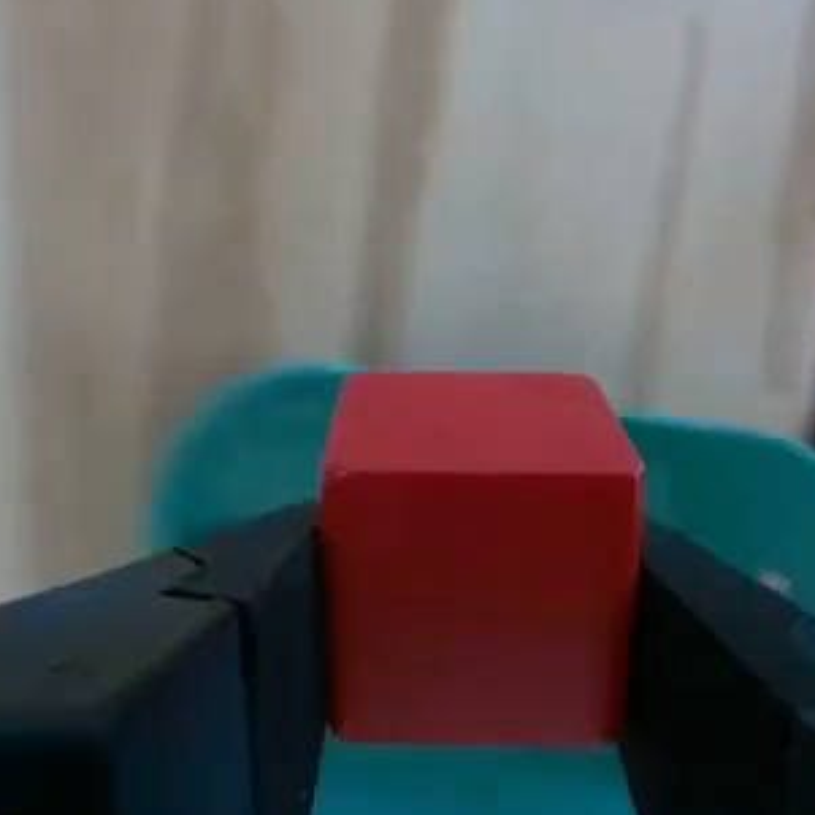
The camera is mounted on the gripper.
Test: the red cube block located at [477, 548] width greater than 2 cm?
Yes
